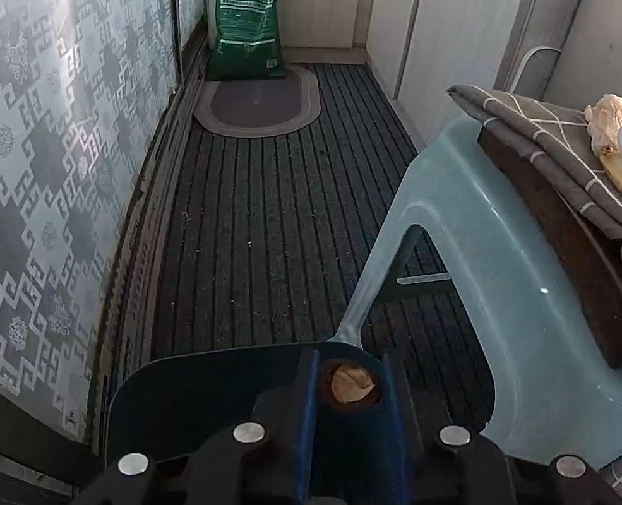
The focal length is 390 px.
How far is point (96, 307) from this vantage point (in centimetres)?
44.1

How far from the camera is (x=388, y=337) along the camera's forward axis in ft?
2.027

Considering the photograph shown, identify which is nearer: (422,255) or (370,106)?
(422,255)

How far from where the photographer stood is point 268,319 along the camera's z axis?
0.631 metres

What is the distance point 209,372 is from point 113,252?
315mm

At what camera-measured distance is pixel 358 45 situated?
130.9 centimetres

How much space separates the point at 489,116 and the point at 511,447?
18.8 centimetres

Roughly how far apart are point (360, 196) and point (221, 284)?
366 mm

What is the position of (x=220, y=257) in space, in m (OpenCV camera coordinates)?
(-0.169, 0.009, 0.709)

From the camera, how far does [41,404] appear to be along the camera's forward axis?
0.275 meters

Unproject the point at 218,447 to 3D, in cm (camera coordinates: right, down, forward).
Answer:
(-2.0, 4.1, 7.3)

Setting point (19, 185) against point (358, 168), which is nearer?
point (19, 185)

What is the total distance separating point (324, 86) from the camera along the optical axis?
1.213 m

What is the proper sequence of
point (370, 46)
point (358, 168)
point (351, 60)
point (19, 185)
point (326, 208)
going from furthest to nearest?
point (351, 60)
point (370, 46)
point (358, 168)
point (326, 208)
point (19, 185)

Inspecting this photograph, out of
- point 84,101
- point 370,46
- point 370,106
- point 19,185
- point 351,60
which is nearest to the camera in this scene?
point 19,185

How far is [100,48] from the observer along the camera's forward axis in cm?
41.4

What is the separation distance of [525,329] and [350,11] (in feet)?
4.505

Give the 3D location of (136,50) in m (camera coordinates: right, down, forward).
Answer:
(-0.313, -0.351, 0.565)

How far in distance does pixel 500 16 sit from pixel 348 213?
0.493 meters

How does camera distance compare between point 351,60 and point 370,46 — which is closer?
point 370,46

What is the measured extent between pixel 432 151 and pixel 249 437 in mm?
237

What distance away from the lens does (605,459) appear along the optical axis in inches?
4.86

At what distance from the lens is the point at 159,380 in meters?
0.279
